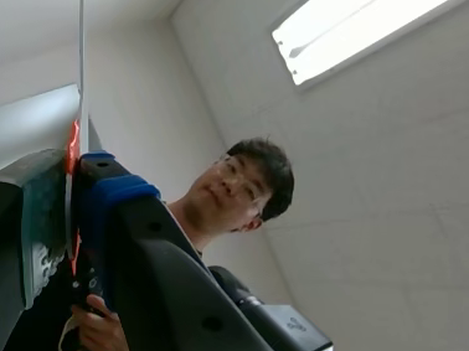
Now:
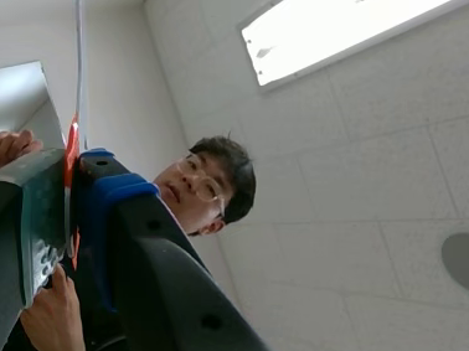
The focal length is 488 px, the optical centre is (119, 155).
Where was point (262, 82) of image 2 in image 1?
[298, 81]
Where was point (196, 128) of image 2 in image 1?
[235, 134]
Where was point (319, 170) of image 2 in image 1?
[366, 163]
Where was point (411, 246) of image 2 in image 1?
out of view
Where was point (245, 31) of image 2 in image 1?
[275, 33]
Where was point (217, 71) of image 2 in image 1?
[252, 75]
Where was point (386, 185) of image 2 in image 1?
[438, 171]
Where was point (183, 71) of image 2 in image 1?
[216, 78]
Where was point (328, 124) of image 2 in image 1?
[370, 116]
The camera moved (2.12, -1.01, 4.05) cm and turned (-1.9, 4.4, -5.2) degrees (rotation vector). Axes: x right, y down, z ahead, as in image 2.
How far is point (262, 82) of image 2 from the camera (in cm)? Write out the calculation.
In image 1: (298, 81)
Lens distortion: small
Corrected for the turn = (298, 81) rotated by (1.9, -4.4, 5.2) degrees = (264, 81)
Disparity in x = 264 - 262 = 2 px, too small to triangulate
Depth ≈ 183.2 cm
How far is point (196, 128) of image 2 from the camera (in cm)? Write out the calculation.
In image 1: (235, 134)
Lens distortion: small
Corrected for the turn = (235, 134) rotated by (1.9, -4.4, 5.2) degrees = (198, 127)
Disparity in x = 198 - 196 = 2 px, too small to triangulate
Depth ≈ 236.1 cm
